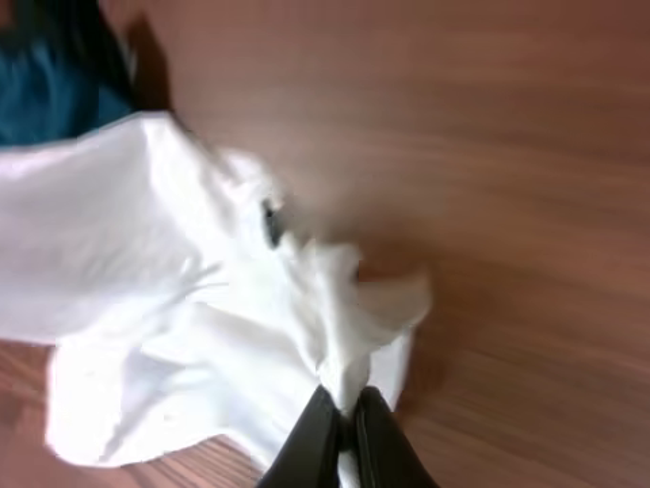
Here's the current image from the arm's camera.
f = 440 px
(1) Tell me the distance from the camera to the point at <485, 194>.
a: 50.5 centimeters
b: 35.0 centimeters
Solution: b: 35.0 centimeters
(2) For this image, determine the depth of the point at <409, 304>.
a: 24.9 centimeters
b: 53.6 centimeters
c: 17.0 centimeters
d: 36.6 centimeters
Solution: d: 36.6 centimeters
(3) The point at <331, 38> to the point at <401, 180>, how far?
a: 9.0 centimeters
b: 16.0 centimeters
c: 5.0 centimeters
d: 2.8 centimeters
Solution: b: 16.0 centimeters
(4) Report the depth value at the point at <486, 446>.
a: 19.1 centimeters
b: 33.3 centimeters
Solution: b: 33.3 centimeters
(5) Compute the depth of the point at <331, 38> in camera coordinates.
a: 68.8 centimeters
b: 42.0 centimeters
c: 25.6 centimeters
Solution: b: 42.0 centimeters
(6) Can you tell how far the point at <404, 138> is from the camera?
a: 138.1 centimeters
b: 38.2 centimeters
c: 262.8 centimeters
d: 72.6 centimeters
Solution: b: 38.2 centimeters
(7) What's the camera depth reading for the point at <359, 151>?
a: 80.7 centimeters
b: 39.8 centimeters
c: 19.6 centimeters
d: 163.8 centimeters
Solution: b: 39.8 centimeters
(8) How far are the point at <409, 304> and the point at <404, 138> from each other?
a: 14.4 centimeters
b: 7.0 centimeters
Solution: a: 14.4 centimeters
